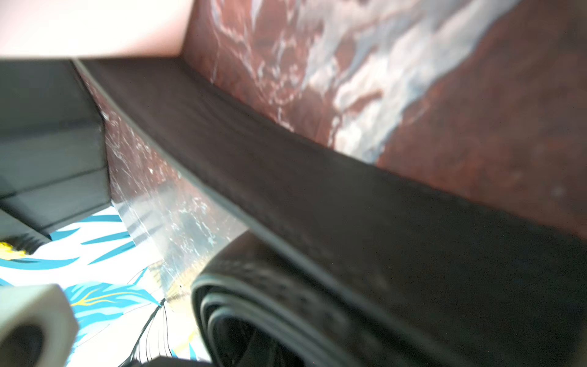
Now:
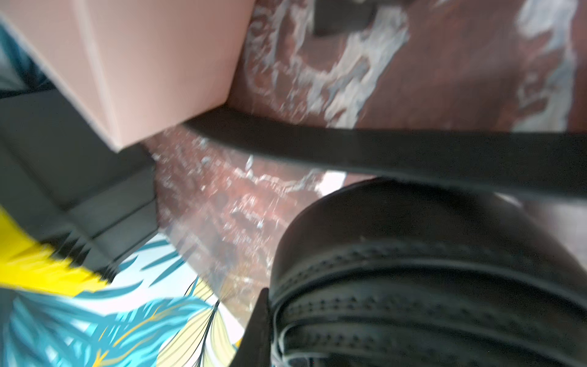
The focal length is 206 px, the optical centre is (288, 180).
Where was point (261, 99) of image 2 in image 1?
[231, 47]
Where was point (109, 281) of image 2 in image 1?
[28, 252]
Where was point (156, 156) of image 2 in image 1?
[105, 114]
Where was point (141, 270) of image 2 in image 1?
[82, 244]
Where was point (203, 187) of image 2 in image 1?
[151, 170]
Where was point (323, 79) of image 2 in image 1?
[350, 17]
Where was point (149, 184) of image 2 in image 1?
[95, 148]
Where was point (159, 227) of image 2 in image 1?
[112, 201]
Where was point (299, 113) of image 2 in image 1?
[289, 85]
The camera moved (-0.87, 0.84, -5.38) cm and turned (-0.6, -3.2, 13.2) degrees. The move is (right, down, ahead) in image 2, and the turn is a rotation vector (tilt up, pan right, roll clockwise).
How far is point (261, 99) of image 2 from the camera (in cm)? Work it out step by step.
In image 1: (231, 47)
Lens distortion: small, but non-square pixels can throw off triangulation
Estimated depth: about 12.5 cm
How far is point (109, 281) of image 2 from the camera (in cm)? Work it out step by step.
In image 1: (28, 252)
Lens distortion: small, but non-square pixels can throw off triangulation
Estimated depth: about 41.3 cm
